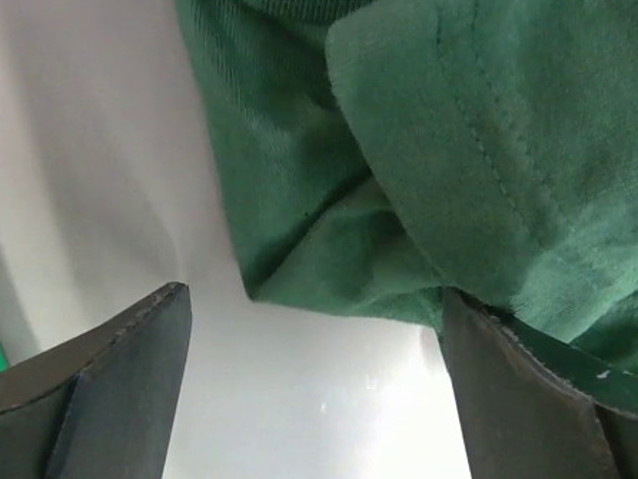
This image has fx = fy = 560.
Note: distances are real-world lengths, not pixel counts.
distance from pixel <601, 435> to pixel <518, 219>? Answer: approx 5.3cm
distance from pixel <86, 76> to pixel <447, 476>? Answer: approx 16.5cm
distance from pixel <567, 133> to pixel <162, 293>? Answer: approx 9.4cm
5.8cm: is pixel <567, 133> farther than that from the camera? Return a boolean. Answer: True
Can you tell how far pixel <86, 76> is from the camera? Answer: About 12.7cm from the camera.
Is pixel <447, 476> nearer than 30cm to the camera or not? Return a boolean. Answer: True
